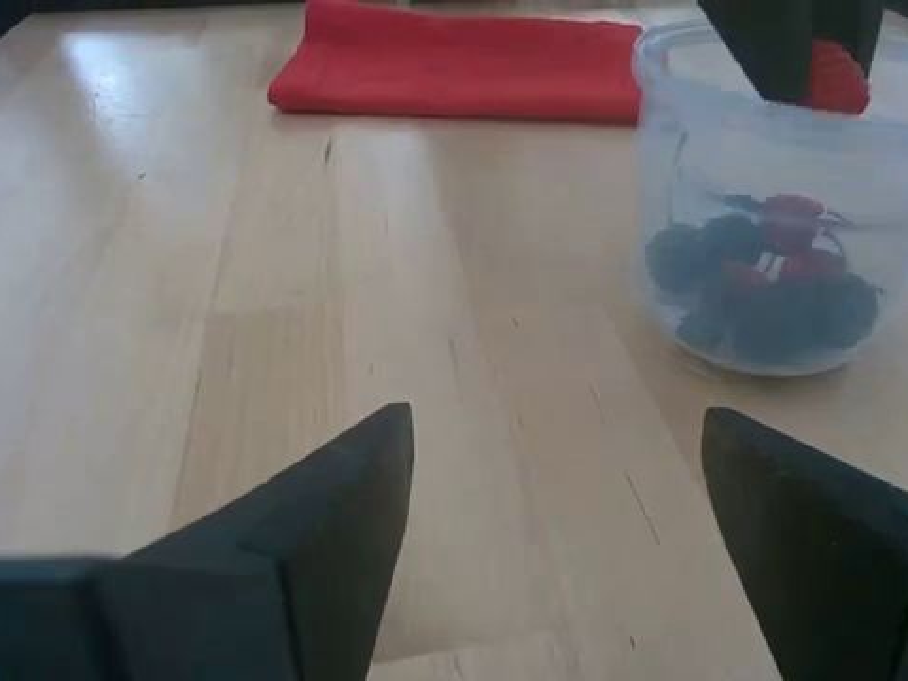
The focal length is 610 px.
Query: Distance and direction, both horizontal and vertical, from the gripper's aim to the berry at <835, 76> in mm? A rough figure will do.
Result: right 91mm / up 67mm
Query: Tell me how much farther the gripper must advance to line up with the berry at <835, 76>. In mm, please. A rough figure will do.
Result: 112mm
